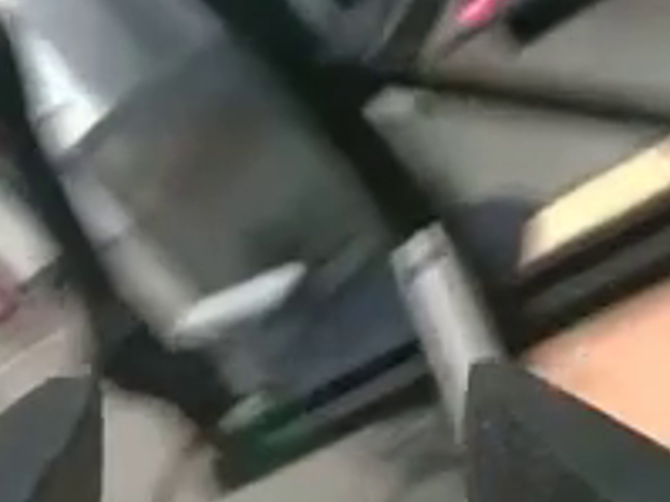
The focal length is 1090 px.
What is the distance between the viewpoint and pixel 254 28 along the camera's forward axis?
0.66 m

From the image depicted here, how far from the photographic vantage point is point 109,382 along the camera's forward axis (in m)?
0.80

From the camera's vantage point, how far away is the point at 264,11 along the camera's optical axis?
25.83 inches

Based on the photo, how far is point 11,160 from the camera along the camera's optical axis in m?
0.75

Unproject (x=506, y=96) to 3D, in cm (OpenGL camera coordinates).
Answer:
(9.9, 9.3, -66.8)

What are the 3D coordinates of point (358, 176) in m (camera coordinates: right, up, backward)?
(0.012, 0.047, -0.700)

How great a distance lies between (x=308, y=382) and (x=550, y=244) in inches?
8.43

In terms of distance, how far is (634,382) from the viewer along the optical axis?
0.65m

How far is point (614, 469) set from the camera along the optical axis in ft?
0.28

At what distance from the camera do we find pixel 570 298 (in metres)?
0.74

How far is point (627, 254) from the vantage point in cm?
73.8

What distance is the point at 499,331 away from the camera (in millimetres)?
746

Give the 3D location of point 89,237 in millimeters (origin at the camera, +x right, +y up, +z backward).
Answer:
(-183, 10, -790)
